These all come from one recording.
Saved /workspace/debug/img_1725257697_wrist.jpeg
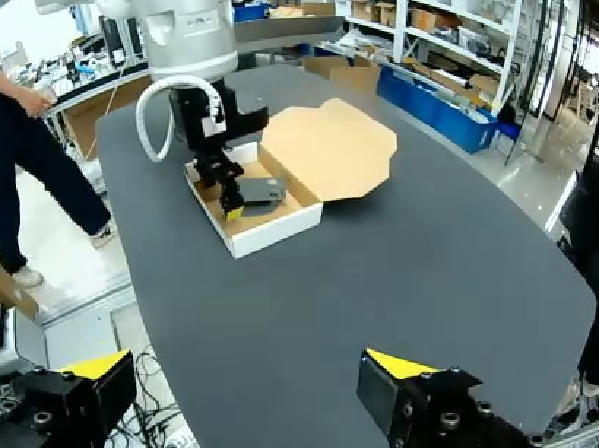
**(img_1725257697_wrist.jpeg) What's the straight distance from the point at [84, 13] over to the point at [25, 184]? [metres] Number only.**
1.502

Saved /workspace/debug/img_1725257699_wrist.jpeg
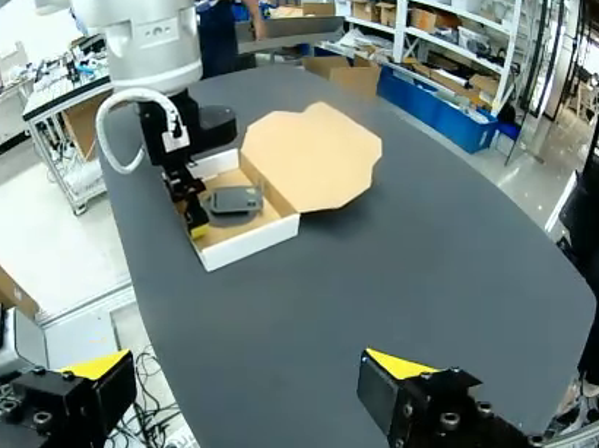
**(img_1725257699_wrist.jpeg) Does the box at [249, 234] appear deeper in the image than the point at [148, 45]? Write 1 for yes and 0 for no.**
1

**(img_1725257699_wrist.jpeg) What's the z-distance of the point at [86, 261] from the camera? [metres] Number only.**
1.269

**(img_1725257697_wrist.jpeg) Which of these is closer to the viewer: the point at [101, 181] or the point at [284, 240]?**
point at [284, 240]

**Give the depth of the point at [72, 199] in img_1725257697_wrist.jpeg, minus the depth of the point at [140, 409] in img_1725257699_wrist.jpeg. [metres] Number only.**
0.332

